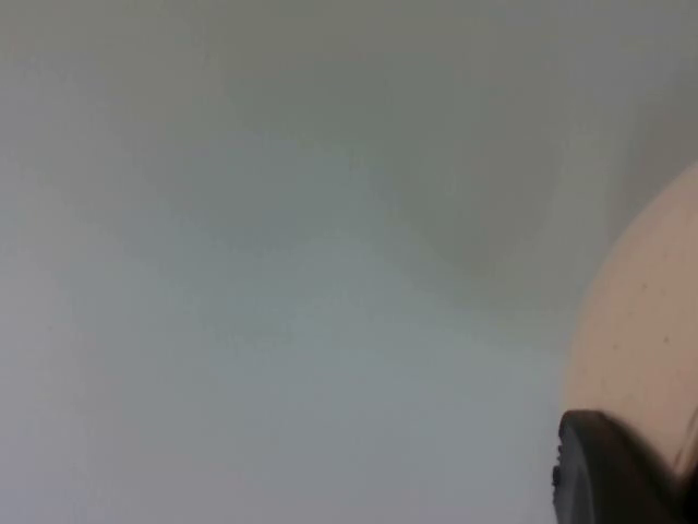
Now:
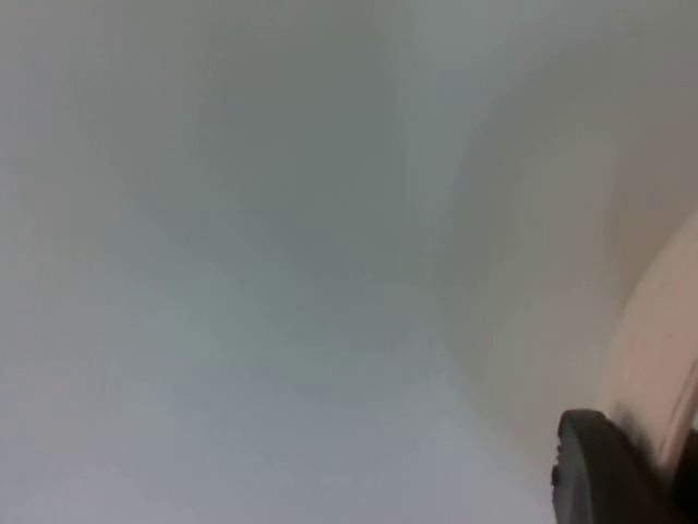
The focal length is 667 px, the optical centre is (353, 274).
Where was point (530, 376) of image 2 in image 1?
[421, 197]
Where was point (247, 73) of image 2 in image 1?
out of view
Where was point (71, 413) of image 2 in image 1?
[27, 138]
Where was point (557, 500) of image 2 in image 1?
on the gripper
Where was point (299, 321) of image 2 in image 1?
[249, 107]
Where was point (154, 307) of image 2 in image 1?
[125, 61]
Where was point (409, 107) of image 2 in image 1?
out of view
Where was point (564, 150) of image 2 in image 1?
[489, 19]
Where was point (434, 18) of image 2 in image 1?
out of view
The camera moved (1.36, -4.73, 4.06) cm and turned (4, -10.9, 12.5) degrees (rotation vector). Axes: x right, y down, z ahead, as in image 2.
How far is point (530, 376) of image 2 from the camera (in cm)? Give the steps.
Same point in image 1: (421, 197)
Lens distortion: small
With the camera's turn undone = (421, 197) rotated by (-4, 10.9, -12.5) degrees = (537, 214)
Parallax in y = 214 - 376 = -162 px
Pixels from centre = 214 - 274 = -60 px
Depth = (focal length · move down - pixels from centre · move ahead) / parallax = (667 · (-4.73) - (-60) · 4.06) / (-162) = (-3154.91 - (-243.6)) / (-162) = -2911.31 / (-162) = 18.0 cm
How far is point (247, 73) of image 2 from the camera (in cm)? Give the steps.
Same point in image 1: out of view, so can't triangulate
Estimated depth ≈ 17.0 cm
